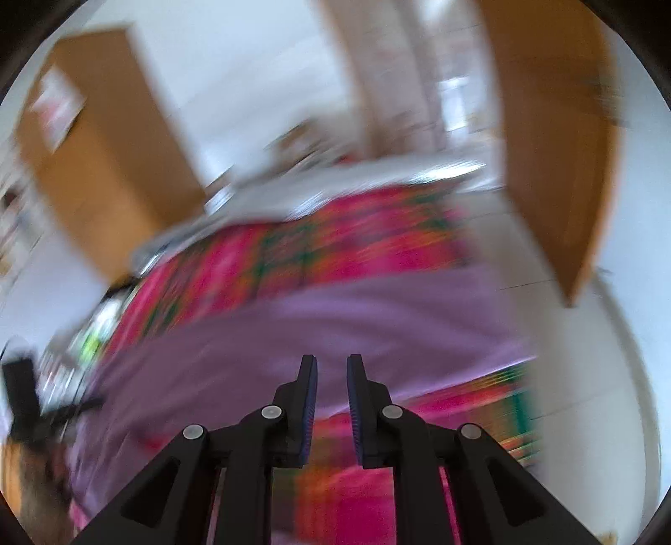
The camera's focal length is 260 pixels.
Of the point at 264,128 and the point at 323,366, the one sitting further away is the point at 264,128.
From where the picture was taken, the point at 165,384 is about 29.1 centimetres away.
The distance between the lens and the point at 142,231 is 94.5 centimetres.
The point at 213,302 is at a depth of 38.9 centimetres.
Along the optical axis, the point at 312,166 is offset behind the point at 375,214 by 66.2 centimetres.
